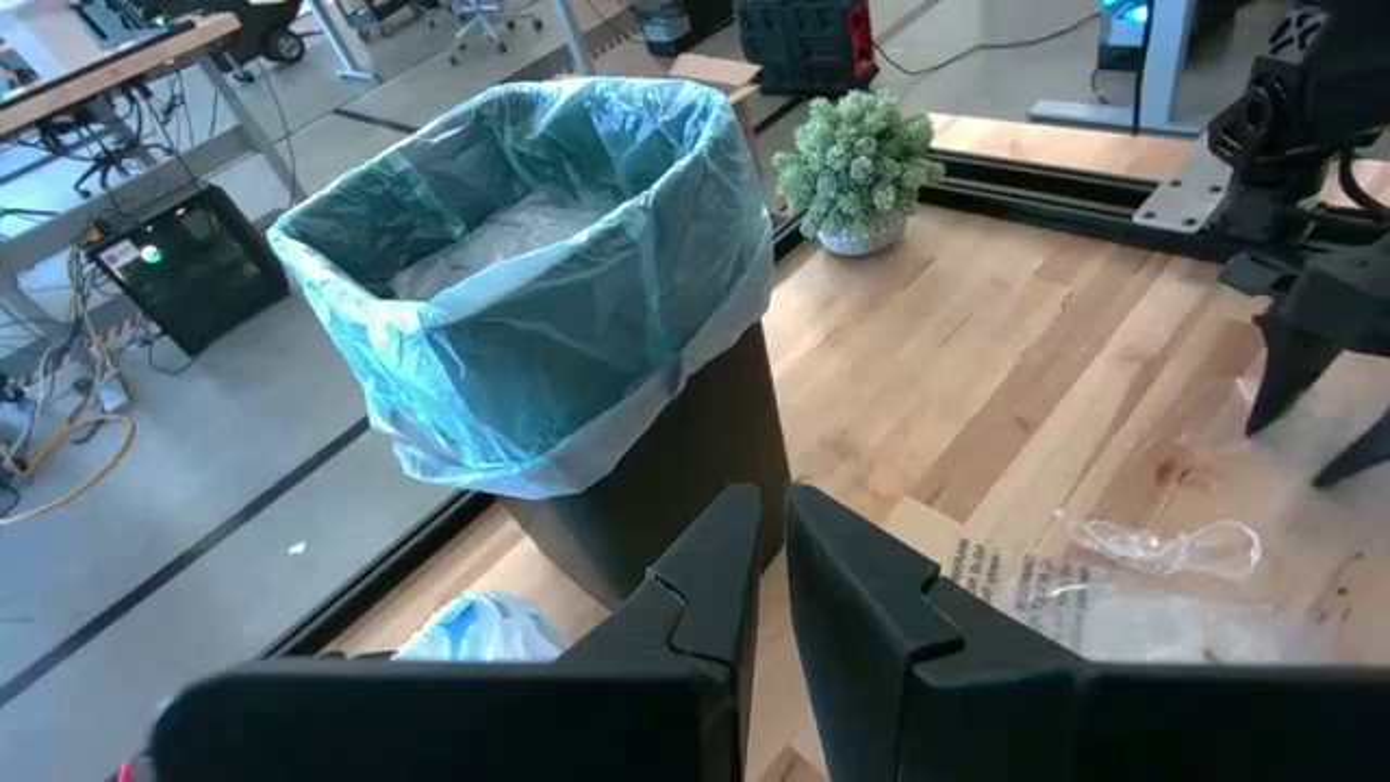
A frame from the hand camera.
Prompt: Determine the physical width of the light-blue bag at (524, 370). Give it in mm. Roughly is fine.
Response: 212 mm

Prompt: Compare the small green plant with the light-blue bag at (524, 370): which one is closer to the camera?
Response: the light-blue bag

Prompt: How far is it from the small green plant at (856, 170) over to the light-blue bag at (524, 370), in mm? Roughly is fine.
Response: 431 mm

